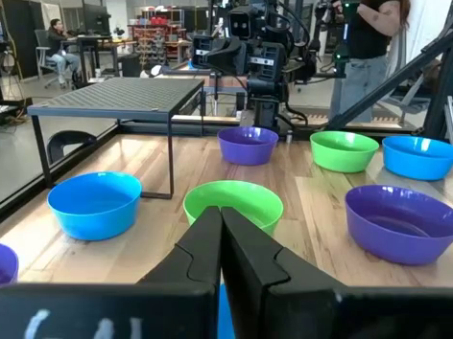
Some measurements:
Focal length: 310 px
[request] For someone facing the lens head-on, which arm, left or right, would have to reach across their body to touch the blue bowl at (94, 199)?
[reply] left
[request] In a horizontally flipped print of this photo, which half, right or left, should you tell a friend to check for the purple bowl at (384, 233)?
[reply] left
[request] To tow the purple bowl at (384, 233) closer to the centre of the photo, which side of it should the rope be tied to, left or right?
[reply] left
